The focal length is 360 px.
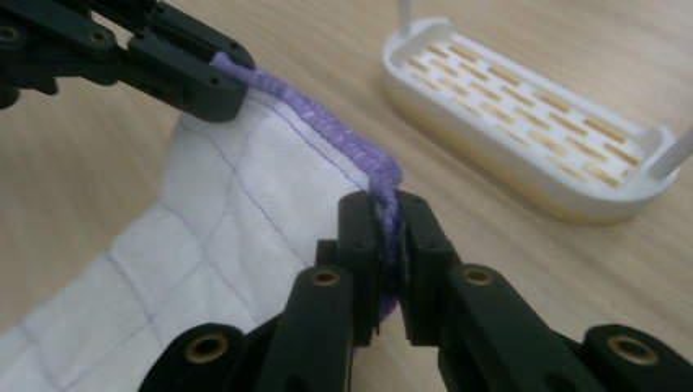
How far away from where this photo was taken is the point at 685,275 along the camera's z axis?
0.16m

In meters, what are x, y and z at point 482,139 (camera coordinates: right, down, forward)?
(0.072, -0.030, 0.184)

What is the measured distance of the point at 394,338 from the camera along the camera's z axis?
159mm

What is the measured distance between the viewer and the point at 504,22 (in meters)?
0.26

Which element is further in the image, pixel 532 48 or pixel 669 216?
pixel 532 48

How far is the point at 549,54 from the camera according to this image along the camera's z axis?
236mm

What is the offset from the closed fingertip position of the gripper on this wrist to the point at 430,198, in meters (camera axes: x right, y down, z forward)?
(0.038, -0.008, 0.081)

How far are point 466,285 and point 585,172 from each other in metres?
0.15

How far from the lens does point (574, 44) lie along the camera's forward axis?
23.7 centimetres

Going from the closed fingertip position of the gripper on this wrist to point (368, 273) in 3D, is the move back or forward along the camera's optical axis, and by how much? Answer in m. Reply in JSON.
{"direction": "back", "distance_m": 0.037}

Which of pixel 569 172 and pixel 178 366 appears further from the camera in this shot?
pixel 569 172

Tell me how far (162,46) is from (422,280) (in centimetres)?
11.9

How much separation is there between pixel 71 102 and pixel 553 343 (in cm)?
33.9

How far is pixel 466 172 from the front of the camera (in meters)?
0.20

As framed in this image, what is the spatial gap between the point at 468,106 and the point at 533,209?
0.07 meters

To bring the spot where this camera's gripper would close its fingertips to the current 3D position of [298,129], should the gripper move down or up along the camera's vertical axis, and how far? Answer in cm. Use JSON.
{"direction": "up", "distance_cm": 3.3}

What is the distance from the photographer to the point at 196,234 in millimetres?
178

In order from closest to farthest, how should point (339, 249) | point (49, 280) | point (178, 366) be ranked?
1. point (178, 366)
2. point (339, 249)
3. point (49, 280)

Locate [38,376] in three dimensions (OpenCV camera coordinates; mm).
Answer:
(-143, 84, 165)

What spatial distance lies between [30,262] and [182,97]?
6.71 inches

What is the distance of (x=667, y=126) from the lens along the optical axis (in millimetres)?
197

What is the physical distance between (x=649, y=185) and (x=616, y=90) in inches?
3.57

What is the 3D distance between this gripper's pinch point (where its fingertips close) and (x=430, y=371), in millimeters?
82

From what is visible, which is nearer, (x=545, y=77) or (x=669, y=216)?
(x=669, y=216)

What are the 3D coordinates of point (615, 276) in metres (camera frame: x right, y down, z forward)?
(0.124, 0.036, 0.161)

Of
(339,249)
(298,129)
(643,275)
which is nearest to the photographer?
(339,249)

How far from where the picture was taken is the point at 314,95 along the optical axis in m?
0.24
